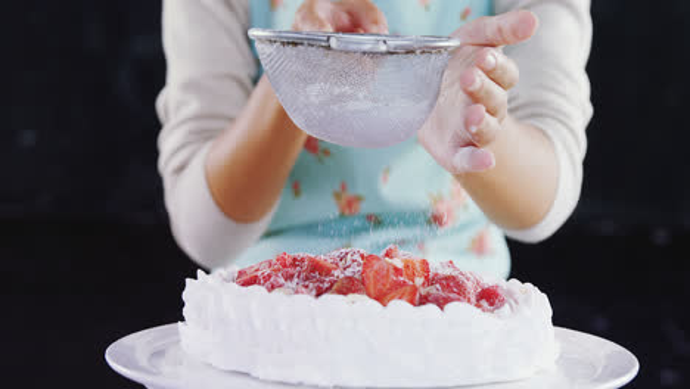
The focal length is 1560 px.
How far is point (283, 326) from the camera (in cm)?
119.0
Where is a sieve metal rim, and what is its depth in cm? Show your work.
Pixel: (357, 41)
Edge pixels: (248, 34), (457, 46)
Size in the image = √((457 - 248)² + (46 - 34)²) = 209 px
True size ≈ 15.8 cm
Distance from the camera = focal length × true size / size in the image = 1560 × 15.8 / 209 = 117.9 cm
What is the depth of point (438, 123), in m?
1.306
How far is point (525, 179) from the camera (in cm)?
151.2
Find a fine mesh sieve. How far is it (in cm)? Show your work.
Pixel: (354, 83)
Edge pixels: (266, 72), (438, 90)
Size in the image = √((438 - 266)² + (90 - 72)²) = 173 px
True size ≈ 13.5 cm
Distance from the camera = focal length × true size / size in the image = 1560 × 13.5 / 173 = 121.7 cm
